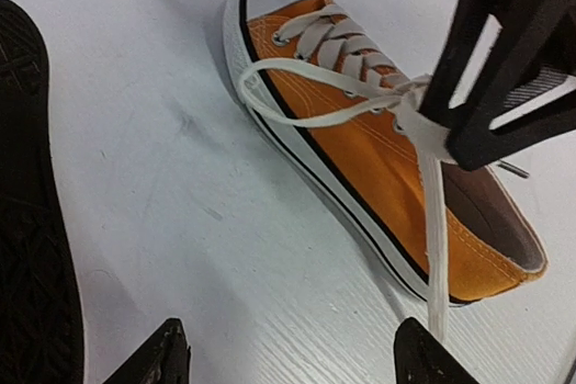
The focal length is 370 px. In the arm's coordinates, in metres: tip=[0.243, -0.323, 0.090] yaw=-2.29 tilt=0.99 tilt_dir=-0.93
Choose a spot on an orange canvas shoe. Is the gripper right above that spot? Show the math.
Orange canvas shoe: at (328, 98)
Spot straight below the gripper: (242, 333)
Gap right in the picture ≈ 0.032 m
Gap up in the picture ≈ 0.117 m
Picture right, in the arm's axes = (cos(yaw), sin(yaw)) = (cos(-2.29), sin(-2.29)) = (-0.659, -0.752)
Picture up, in the arm's axes = (-sin(yaw), cos(yaw)) = (0.752, -0.659)
Move = gap right · picture right + gap up · picture up = 0.032 · (-0.659, -0.752) + 0.117 · (0.752, -0.659) = (0.067, -0.101) m
Goal = tip + move = (0.243, -0.323) + (0.067, -0.101) = (0.310, -0.424) m
Distance to move = √(0.067² + (-0.101)²) = 0.121 m
Lined up (within 0.02 m)? 0.121 ≥ 0.02, so no
